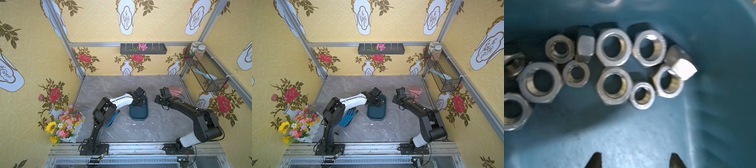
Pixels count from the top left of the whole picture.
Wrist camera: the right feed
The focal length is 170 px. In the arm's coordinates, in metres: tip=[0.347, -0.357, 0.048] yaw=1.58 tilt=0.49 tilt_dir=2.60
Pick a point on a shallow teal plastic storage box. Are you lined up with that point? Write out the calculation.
Shallow teal plastic storage box: at (733, 102)
Going straight down, the gripper lands at: (619, 133)
Error right in the picture ≈ 0.065 m
Error up in the picture ≈ 0.027 m
Picture right, in the arm's axes = (cos(yaw), sin(yaw)) = (cos(1.58), sin(1.58)) = (-0.009, 1.000)
Picture up, in the arm's axes = (-sin(yaw), cos(yaw)) = (-1.000, -0.009)
Move = error right × picture right + error up × picture up = 0.065 × (-0.009, 1.000) + 0.027 × (-1.000, -0.009) = (-0.028, 0.065) m
Target = tip + move = (0.347, -0.357) + (-0.028, 0.065) = (0.319, -0.292) m
Length of the move = √((-0.028)² + 0.065²) = 0.071 m
Lined up (within 0.02 m)? 0.071 ≥ 0.02, so no
